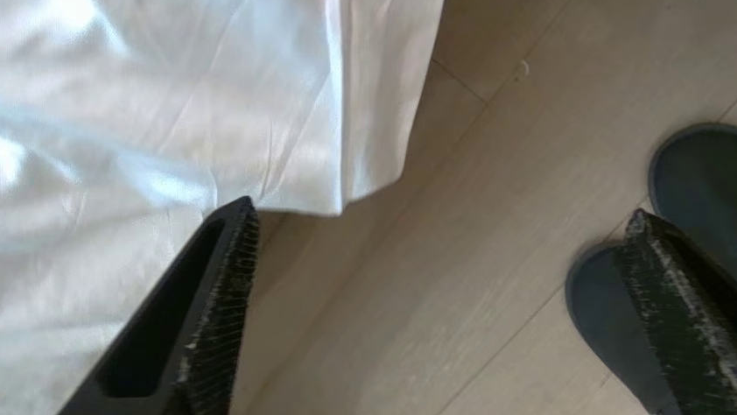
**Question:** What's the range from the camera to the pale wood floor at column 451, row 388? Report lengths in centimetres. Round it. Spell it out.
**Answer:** Sixty-seven centimetres.

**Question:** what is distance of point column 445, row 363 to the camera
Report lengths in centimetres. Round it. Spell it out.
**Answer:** Sixty-seven centimetres.

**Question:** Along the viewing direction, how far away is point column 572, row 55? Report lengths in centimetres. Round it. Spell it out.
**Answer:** Sixty centimetres.

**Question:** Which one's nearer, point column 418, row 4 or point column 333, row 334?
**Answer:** Point column 418, row 4.

